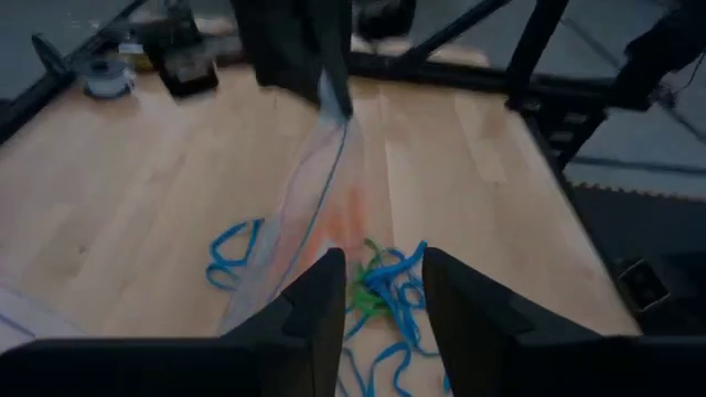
**Question:** the camera and the point at <626, 29> more than 300 in apart? (yes/no)
**Answer:** no

**Question:** distance from camera to the point at <185, 157>?
**Answer:** It's 17.7 in away.

**Question:** Please identify which of the point at <146, 92> and the point at <363, 272> is nearest the camera.
**Answer:** The point at <363, 272>, I think.

**Question:** I want to know how far the point at <109, 193> is from the camera.
**Answer:** Somewhere near 15.5 in.

**Question:** What's the z-distance of the point at <543, 276> from the camera?
**Answer:** The depth is 15.4 in.

**Question:** I need to know if the point at <185, 185> is closer than 8 in to the camera. (yes/no)
**Answer:** no

